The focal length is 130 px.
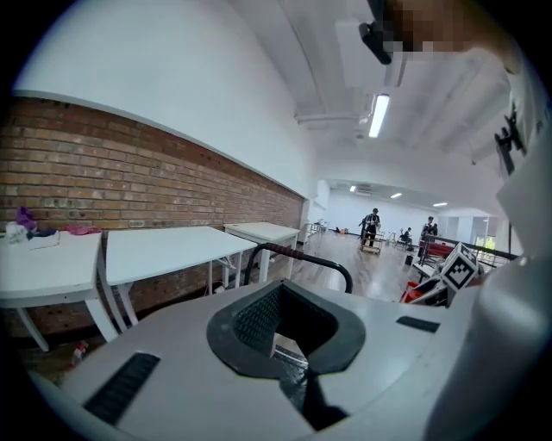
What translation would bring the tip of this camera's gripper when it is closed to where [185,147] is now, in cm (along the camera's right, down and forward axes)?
(-72.2, -60.7, 68.8)

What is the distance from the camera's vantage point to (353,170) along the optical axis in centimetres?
315.3

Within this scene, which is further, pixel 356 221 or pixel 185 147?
pixel 356 221

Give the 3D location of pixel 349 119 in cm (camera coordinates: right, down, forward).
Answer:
(122.2, -172.4, 173.4)

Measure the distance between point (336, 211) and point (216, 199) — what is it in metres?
5.523

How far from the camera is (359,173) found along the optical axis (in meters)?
3.079

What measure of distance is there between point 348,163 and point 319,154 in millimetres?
908

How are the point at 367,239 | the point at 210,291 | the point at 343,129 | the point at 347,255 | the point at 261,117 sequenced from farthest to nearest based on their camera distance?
the point at 367,239 → the point at 347,255 → the point at 343,129 → the point at 261,117 → the point at 210,291

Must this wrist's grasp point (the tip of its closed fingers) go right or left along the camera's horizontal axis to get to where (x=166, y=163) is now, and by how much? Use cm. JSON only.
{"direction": "left", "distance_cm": 79.5}

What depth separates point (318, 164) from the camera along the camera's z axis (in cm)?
361.1

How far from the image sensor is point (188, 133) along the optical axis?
687 millimetres

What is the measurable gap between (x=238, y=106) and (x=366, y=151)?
356.1cm

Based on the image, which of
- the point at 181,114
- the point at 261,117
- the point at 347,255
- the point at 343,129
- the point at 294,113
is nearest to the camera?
the point at 181,114

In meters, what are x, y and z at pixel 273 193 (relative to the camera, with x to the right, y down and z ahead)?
(-0.073, -0.439, 2.132)

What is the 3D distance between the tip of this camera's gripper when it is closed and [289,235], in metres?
1.363

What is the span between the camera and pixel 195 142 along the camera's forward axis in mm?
797

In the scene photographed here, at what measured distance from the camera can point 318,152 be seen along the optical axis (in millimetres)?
3609

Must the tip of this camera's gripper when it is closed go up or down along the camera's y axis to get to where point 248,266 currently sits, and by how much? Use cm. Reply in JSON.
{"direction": "down", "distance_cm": 19.2}

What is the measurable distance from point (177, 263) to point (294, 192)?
257.4cm

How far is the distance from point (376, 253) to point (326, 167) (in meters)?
3.310

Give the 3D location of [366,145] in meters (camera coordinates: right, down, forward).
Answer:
(2.487, -2.075, 2.952)

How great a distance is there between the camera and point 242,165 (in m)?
1.345

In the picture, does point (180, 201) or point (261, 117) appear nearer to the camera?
point (180, 201)

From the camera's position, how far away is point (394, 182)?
104.25 inches

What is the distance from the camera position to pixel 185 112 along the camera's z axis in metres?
0.608

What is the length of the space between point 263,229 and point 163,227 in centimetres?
94.3

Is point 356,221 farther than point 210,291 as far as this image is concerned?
Yes
